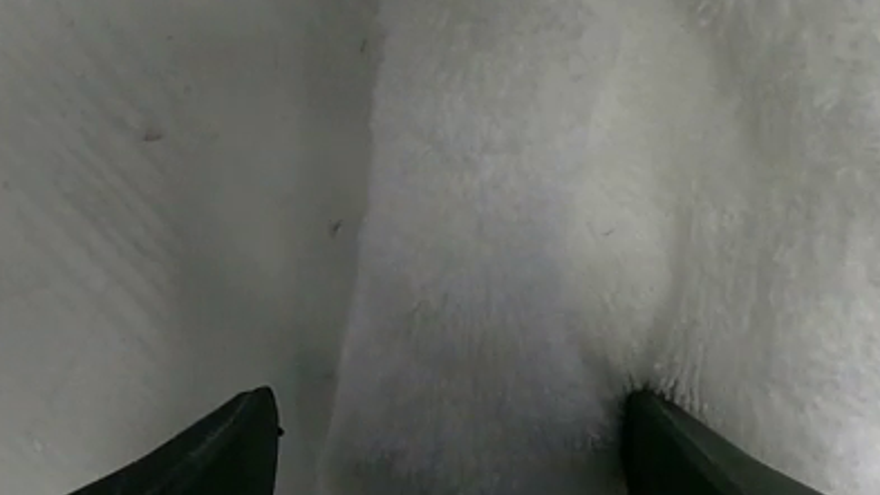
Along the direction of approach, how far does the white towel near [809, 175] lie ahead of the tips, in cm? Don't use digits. Three centimetres.
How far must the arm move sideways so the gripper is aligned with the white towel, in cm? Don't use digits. Right: six centimetres.
